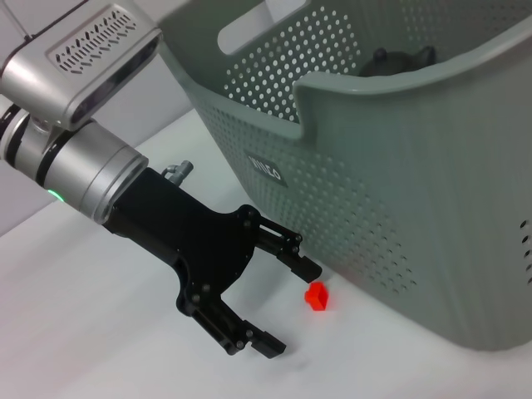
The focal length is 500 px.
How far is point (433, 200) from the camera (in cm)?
21.6
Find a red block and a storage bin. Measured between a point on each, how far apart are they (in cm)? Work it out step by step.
Red block: at (316, 297), depth ≈ 37.2 cm
Storage bin: at (433, 208), depth ≈ 21.9 cm
Gap in the image plane ≈ 7.7 cm
Depth gap = 37.2 - 21.9 = 15.3 cm
Straight-line distance = sqrt(gap in the image plane^2 + depth gap^2) = sqrt(7.7^2 + 15.3^2) = 17.1 cm
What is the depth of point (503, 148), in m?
0.197
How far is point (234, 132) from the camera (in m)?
0.365
